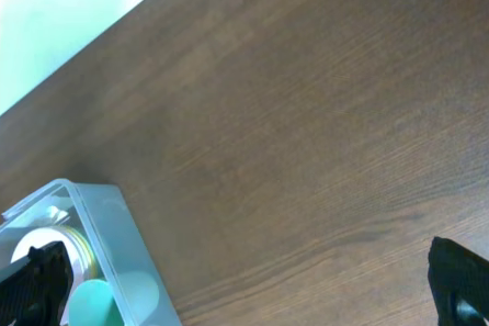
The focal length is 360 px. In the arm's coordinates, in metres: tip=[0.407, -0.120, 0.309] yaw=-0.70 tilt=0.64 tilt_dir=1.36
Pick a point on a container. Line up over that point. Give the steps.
Container: pixel (84, 208)
Spot straight below the gripper: (337, 197)
Error right in the image ~ -0.268 m
Error up in the image ~ -0.014 m
Image right, in the arm's axes = (cos(yaw), sin(yaw)) = (cos(-0.70), sin(-0.70)) = (0.765, -0.644)
Image up, in the arm's axes = (-sin(yaw), cos(yaw)) = (0.644, 0.765)
Move = error right * image right + error up * image up = -0.268 * (0.765, -0.644) + (-0.014) * (0.644, 0.765) = (-0.214, 0.162) m
New position = tip + move = (0.407, -0.120) + (-0.214, 0.162) = (0.193, 0.042) m
Length of the move = sqrt((-0.214)**2 + 0.162**2) = 0.268 m
Lined up before the move (within 0.02 m)? 0.268 >= 0.02, so no
